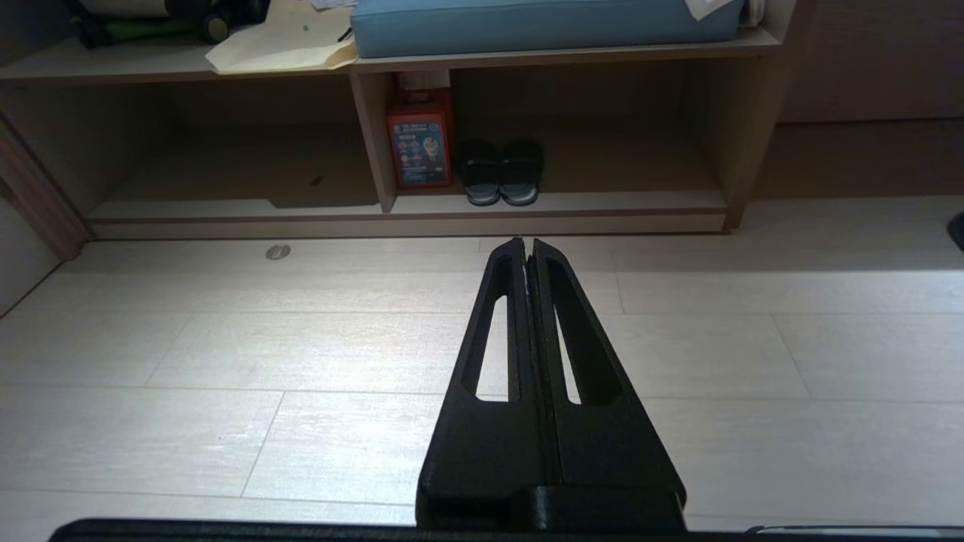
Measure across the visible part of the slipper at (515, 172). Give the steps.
Physical span: about 9.7 cm
Endpoints: (501, 171), (540, 174)
Span in the image = sqrt((540 - 501)^2 + (174 - 171)^2) = 39 px
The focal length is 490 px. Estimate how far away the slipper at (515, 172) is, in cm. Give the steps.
Depth = focal length * physical span / span in the image = 490 * 9.7 / 39 = 121.9 cm
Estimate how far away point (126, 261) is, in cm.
122.4
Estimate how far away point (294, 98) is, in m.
1.511
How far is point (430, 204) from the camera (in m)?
1.192
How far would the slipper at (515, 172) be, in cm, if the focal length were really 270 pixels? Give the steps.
Depth = focal length * physical span / span in the image = 270 * 9.7 / 39 = 67.2 cm
